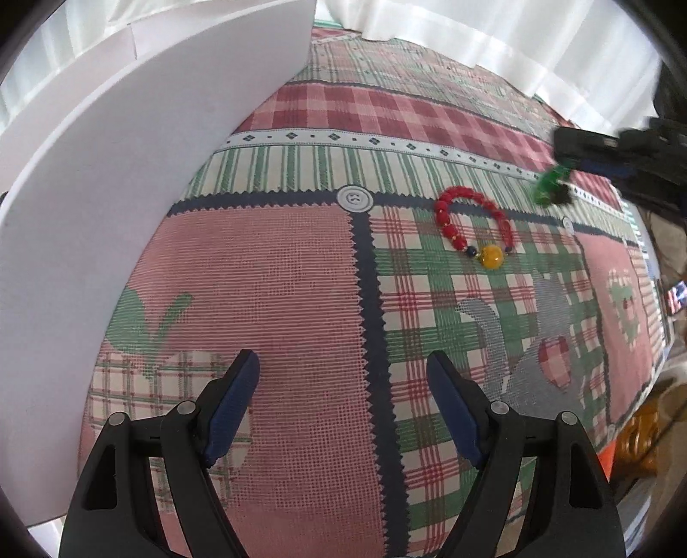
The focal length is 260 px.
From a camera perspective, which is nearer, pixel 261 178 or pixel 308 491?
pixel 308 491

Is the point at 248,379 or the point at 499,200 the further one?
the point at 499,200

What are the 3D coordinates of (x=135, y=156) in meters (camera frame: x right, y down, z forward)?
(-0.103, -0.064, 0.091)

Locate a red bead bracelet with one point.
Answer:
(472, 223)

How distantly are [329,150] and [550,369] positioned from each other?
229 millimetres

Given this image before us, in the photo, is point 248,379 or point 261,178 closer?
point 248,379

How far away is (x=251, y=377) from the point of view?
0.330ft

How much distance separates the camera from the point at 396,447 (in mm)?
112

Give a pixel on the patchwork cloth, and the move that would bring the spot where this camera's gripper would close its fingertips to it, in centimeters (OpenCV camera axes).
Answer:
[301,279], offset (-2.1, -3.7, 0.7)

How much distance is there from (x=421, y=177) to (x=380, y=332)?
0.400ft

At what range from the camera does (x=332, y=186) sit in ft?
0.536

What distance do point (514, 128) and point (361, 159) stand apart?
26.8cm

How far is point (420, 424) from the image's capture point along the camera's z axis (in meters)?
0.118

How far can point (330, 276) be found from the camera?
0.462 feet

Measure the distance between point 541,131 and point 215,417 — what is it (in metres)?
0.517

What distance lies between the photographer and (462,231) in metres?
0.169

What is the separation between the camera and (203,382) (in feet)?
0.364

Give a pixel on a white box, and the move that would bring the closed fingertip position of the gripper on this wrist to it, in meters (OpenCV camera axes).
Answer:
[129,172], offset (-0.106, -0.091, -0.038)

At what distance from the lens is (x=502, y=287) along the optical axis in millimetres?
158

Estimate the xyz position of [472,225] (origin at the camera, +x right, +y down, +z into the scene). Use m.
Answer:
(0.095, -0.042, 0.173)
